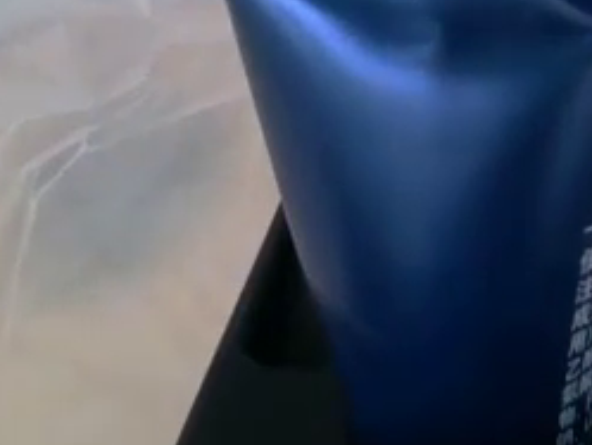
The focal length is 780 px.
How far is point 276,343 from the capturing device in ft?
0.281

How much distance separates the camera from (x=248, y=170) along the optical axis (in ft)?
0.638

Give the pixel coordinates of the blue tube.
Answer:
[457, 91]

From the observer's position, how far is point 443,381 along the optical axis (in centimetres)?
6.6

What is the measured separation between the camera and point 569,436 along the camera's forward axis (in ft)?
0.232

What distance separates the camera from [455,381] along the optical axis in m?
0.066

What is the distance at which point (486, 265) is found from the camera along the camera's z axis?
5.9cm

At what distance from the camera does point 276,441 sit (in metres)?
0.074

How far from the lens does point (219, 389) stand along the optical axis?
0.080m
